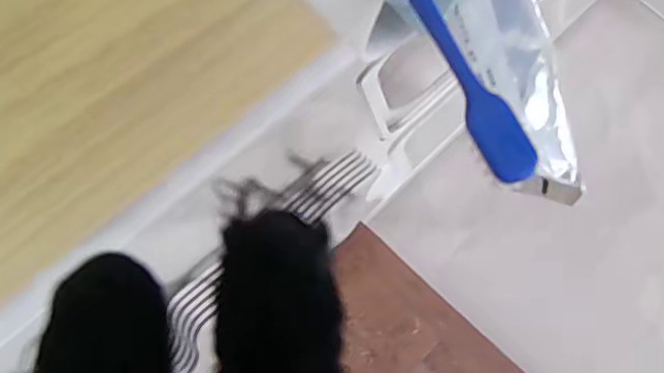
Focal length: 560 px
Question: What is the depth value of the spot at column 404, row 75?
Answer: roughly 54.3 cm

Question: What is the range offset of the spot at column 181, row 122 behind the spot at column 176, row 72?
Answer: roughly 6.0 cm

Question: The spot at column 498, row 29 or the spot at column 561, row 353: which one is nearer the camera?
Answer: the spot at column 498, row 29

